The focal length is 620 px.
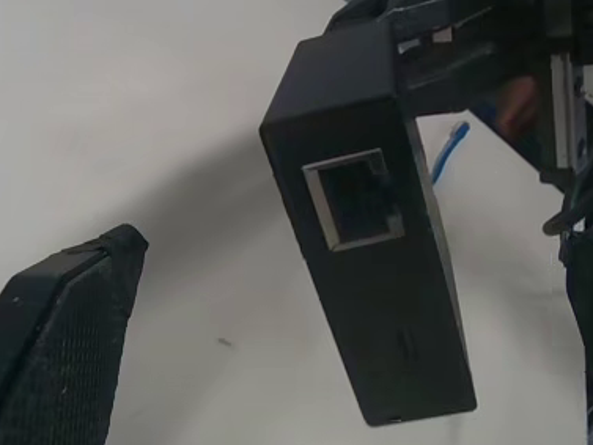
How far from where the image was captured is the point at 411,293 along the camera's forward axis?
9.6 cm

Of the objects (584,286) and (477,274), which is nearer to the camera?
(584,286)

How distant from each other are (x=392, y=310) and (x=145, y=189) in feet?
0.533

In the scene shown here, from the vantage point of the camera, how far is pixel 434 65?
134 mm

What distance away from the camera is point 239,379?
20.2 centimetres

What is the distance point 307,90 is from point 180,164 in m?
0.181

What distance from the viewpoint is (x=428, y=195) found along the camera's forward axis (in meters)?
0.095

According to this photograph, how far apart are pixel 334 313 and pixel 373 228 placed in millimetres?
16

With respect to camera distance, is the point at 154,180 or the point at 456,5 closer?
the point at 456,5

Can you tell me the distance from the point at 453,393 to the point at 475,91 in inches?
2.79

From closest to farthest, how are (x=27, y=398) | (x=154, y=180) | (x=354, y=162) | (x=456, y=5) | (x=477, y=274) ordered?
(x=27, y=398)
(x=354, y=162)
(x=456, y=5)
(x=154, y=180)
(x=477, y=274)

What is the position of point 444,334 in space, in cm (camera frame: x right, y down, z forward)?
(2.4, 1.8, 10.0)

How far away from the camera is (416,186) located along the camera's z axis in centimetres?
8.8

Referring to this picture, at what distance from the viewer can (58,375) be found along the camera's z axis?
0.070 meters

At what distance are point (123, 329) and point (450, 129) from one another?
0.472 meters

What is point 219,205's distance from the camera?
0.260 metres

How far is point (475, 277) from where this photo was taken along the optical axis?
358 mm

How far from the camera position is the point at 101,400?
8.5 cm

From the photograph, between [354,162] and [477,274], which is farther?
[477,274]

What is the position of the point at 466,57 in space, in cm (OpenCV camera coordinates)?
(3.9, -3.8, 13.9)

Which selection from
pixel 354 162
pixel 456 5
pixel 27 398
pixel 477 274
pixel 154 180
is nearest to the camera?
pixel 27 398

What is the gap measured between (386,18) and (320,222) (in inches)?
1.85

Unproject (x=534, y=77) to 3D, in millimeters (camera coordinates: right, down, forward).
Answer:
(65, -40, 168)
